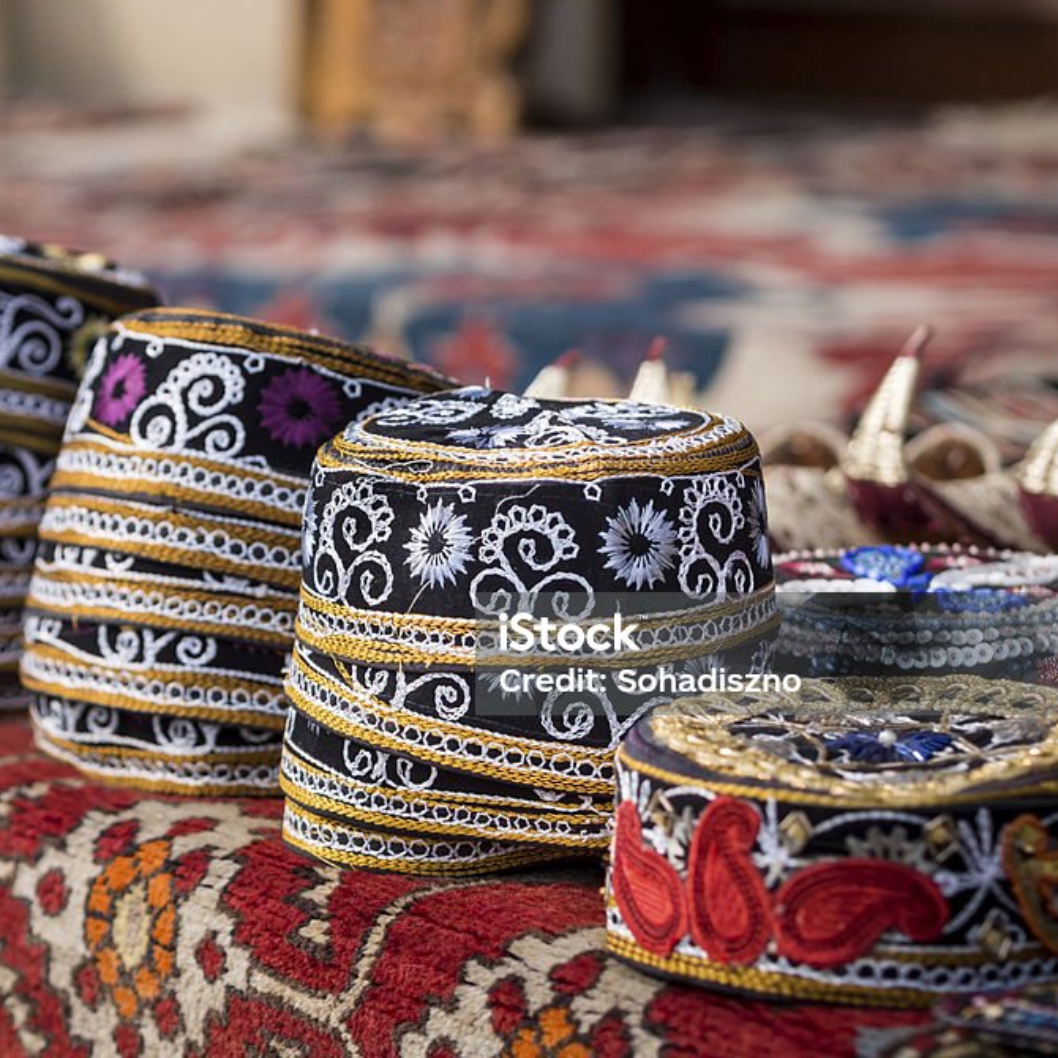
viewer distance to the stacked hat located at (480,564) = 1.132 m.
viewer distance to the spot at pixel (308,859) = 1.209 m.
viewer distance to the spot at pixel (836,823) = 1.029 m.
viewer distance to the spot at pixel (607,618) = 1.127 m.
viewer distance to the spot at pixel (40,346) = 1.384 m.
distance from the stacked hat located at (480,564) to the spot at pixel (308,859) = 0.149 m.
